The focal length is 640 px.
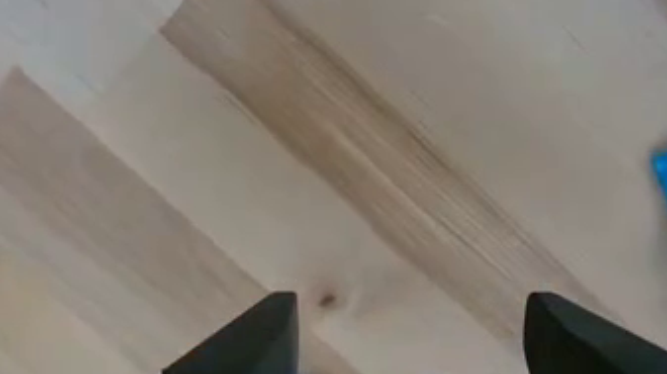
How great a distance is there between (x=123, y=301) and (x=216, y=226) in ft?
0.113

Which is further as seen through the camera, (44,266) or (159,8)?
(44,266)

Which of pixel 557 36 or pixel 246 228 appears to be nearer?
pixel 557 36

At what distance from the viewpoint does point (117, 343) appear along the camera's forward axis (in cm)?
17.5

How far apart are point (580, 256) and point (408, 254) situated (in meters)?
0.041

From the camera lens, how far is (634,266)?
0.149 meters

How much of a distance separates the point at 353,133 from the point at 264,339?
7.4 centimetres

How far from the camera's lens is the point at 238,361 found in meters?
0.078

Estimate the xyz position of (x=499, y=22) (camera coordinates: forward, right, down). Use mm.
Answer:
(139, 36, -35)

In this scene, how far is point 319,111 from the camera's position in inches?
5.89

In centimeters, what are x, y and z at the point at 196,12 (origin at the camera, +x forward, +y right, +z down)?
(14.8, -3.0, -3.9)

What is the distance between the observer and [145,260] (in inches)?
6.56

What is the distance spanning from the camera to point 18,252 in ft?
0.561

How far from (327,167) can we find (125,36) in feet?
0.180

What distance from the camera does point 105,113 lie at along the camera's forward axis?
0.516 ft

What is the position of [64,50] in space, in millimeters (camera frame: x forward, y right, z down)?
(154, -62, -32)

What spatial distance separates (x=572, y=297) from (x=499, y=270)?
19mm

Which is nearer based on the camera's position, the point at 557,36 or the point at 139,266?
the point at 557,36

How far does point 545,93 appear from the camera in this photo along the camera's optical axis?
141 millimetres

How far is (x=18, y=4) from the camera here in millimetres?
153
